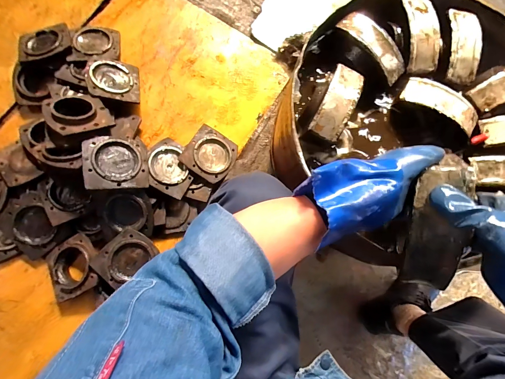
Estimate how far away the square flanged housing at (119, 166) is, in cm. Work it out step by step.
Edges: (82, 162), (147, 162)
True span ≈ 18.7 cm
Apparent span = 147 - 82 = 65 px
Focal length ≈ 270 px
Distance from the camera = focal length · true span / apparent span = 270 · 18.7 / 65 = 77.7 cm
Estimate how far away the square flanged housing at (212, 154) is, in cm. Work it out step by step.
Edges: (185, 146), (227, 174)
True span ≈ 16.5 cm
Apparent span = √((227 - 185)² + (174 - 146)²) = 50 px
Distance from the camera = focal length · true span / apparent span = 270 · 16.5 / 50 = 89.1 cm
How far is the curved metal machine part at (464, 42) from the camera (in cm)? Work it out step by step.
Edges: (465, 11), (462, 85)
True span ≈ 15.5 cm
Apparent span = √((465 - 462)² + (85 - 11)²) = 74 px
Distance from the camera = focal length · true span / apparent span = 270 · 15.5 / 74 = 56.6 cm
